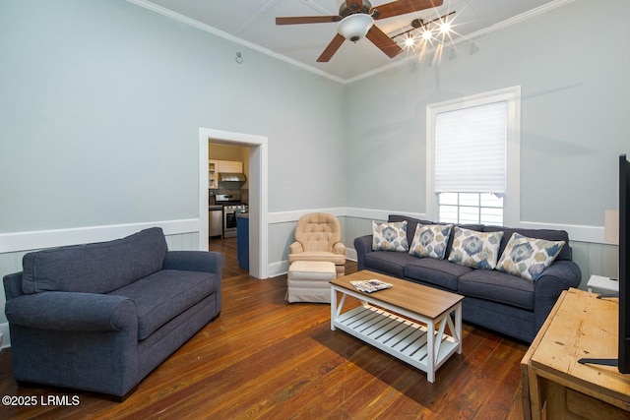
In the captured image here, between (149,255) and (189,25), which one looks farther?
(189,25)

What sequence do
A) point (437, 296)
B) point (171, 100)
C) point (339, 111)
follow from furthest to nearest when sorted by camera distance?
point (339, 111) → point (171, 100) → point (437, 296)

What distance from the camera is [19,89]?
2.42 metres

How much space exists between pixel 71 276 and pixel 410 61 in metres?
4.68

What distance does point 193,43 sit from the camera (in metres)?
3.44

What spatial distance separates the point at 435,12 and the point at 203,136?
9.98ft

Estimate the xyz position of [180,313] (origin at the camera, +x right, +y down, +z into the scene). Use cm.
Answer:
(-111, 85, 236)

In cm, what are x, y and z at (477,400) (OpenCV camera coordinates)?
(105, 123, 183)

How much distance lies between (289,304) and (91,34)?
11.2 feet

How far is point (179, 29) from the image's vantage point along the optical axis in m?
3.34

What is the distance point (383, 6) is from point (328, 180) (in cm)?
305

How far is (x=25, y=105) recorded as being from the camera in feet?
8.03

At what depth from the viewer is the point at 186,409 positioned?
1.76 metres

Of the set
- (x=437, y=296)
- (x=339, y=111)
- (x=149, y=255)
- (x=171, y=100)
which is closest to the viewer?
(x=437, y=296)

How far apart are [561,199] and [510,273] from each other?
1.09 meters

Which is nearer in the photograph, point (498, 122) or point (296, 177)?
point (498, 122)

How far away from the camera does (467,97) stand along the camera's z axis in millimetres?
3701

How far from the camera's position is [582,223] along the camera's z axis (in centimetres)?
294

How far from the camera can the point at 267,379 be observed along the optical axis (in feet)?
6.69

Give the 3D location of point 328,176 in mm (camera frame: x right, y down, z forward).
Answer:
(235, -592, 5047)

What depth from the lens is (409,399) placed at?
1.85 m

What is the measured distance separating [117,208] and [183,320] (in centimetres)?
145

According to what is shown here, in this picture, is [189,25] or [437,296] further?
[189,25]
